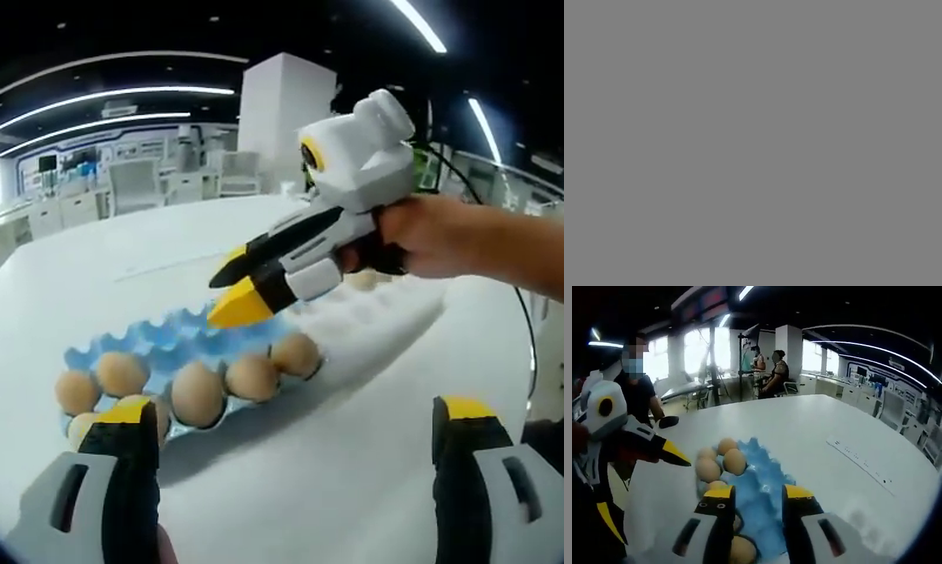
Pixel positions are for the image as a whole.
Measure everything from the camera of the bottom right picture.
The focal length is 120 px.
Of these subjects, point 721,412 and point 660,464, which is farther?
point 721,412

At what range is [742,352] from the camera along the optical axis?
1594 mm

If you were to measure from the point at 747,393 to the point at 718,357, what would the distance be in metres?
2.757

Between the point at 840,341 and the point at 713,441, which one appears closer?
the point at 713,441

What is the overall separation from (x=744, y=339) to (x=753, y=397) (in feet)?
3.374

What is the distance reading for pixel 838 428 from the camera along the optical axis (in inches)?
16.06

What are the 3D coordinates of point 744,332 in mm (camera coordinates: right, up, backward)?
(-213, 1513, -1460)

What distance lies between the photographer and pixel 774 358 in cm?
206.3

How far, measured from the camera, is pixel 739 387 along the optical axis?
1924mm

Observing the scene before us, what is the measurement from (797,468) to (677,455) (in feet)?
0.753

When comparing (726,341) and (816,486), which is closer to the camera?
(816,486)

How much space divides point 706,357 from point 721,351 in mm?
3968

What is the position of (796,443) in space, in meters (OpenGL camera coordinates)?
(0.105, -0.041, -0.326)

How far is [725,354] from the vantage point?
3657 mm

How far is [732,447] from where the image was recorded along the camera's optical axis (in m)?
0.240

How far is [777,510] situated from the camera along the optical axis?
0.138 m

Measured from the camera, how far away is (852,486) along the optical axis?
0.600 feet
